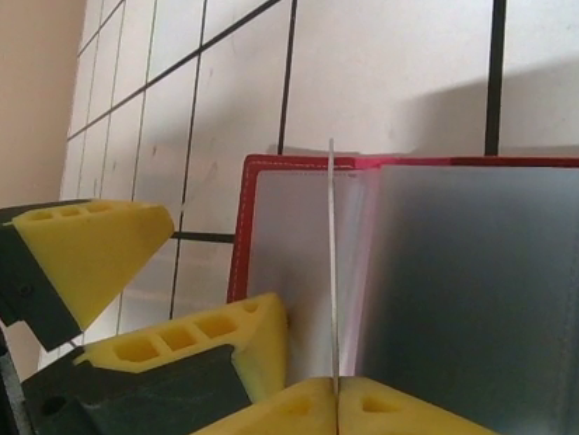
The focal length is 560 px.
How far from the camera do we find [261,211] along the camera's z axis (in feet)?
0.65

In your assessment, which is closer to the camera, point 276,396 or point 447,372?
point 276,396

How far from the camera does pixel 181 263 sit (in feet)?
0.95

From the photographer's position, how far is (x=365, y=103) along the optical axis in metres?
0.17

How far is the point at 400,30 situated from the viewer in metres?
0.16

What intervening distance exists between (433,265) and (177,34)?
0.27 m

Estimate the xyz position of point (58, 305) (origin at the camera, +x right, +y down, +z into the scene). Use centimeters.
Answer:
(-9.8, 3.7, 24.1)

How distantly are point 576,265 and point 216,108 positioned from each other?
0.20 m

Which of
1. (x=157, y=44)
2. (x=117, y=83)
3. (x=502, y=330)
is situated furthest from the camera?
(x=117, y=83)

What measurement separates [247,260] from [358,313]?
6.5 cm

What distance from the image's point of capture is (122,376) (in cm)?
13.6

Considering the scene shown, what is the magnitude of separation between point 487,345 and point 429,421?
0.134 feet

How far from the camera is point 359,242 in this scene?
0.15m

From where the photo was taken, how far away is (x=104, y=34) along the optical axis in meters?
0.54

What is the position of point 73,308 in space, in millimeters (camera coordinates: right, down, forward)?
(-93, 39, 245)

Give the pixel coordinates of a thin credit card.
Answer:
(332, 256)

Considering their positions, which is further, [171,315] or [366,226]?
[171,315]

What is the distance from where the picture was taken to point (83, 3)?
71.8 cm
